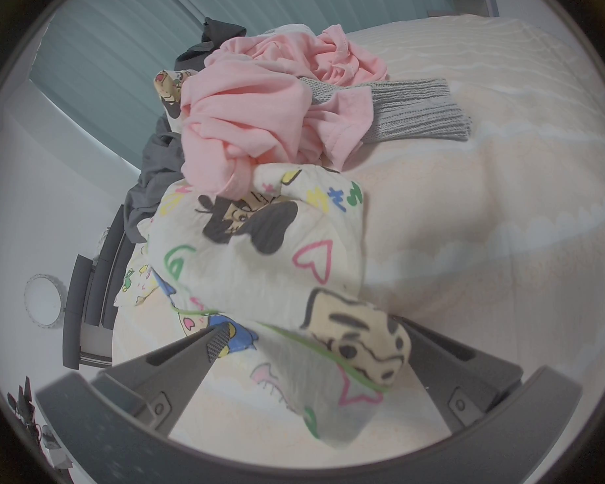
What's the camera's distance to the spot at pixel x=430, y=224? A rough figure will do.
7cm
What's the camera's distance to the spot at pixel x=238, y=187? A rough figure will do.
8cm
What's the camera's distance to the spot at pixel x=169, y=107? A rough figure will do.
11cm
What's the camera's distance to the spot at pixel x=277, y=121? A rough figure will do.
7cm
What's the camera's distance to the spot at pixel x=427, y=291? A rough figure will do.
6cm
